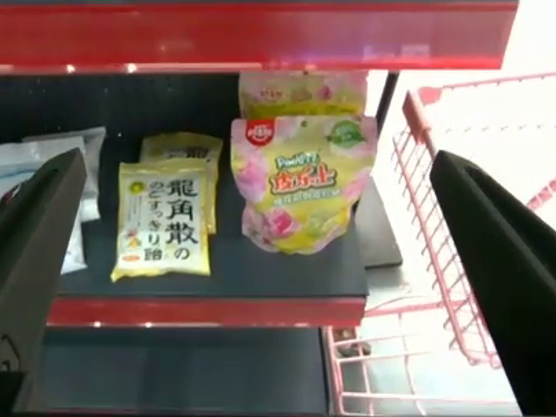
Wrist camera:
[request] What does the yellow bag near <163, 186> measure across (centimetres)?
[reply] ~12.0 centimeters
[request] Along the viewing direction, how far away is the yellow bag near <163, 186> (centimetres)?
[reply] ~67.1 centimeters
